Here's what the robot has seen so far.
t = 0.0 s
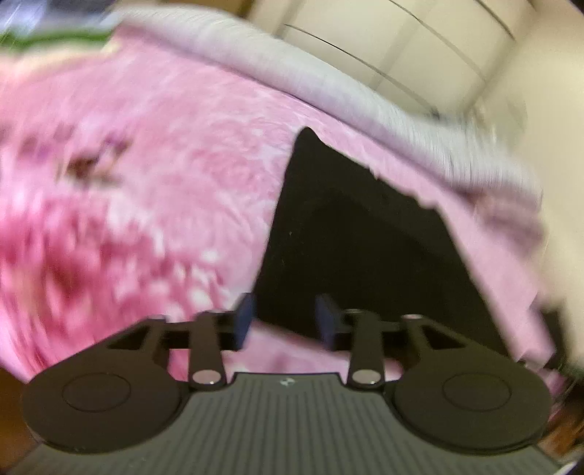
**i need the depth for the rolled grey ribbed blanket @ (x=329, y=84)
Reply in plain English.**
The camera sees the rolled grey ribbed blanket @ (x=329, y=84) at a depth of 74.5 cm.

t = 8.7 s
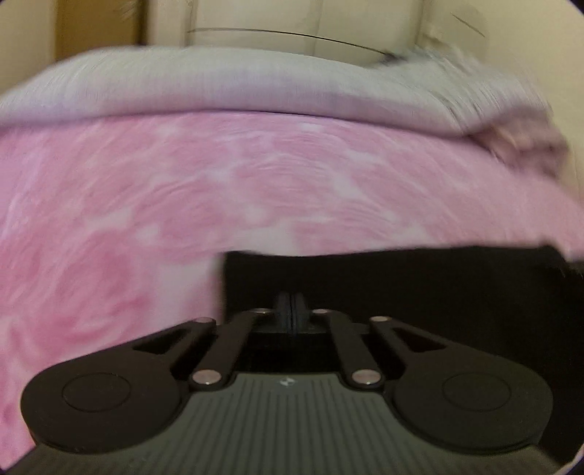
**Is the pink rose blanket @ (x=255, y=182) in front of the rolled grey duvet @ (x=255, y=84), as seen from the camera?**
Yes.

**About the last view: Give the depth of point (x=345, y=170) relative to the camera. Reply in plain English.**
In camera coordinates, point (x=345, y=170) has a depth of 36.1 cm.

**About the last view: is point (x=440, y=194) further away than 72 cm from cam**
No.

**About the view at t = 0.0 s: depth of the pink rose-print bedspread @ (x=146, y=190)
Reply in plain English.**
The distance from the camera to the pink rose-print bedspread @ (x=146, y=190) is 22.8 cm.

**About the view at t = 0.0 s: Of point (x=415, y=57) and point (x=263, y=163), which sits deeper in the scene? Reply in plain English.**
Of the pair point (x=415, y=57) and point (x=263, y=163), the one farther out is point (x=415, y=57).

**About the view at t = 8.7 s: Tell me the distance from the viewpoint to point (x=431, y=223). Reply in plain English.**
Point (x=431, y=223) sits 29.0 cm from the camera.

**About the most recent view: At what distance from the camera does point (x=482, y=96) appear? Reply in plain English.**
Along the camera's viewing axis, point (x=482, y=96) is 58.2 cm out.

